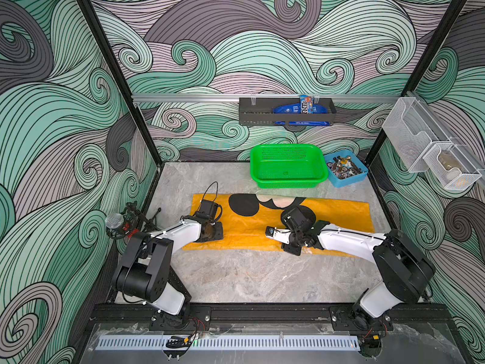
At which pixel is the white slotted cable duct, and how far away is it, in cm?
(348, 343), 70.9 cm
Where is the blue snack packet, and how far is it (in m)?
(306, 105), 0.915 m
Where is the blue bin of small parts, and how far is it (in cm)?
(344, 168), 119.9 cm
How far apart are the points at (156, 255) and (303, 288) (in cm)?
58.1
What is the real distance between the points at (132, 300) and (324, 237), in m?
0.711
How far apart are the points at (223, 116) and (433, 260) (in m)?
1.058
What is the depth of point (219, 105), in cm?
102.4
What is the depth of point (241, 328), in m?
0.734
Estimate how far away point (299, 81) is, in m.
0.932
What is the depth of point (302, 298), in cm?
79.4
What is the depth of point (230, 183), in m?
1.142
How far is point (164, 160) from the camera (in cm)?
126.5
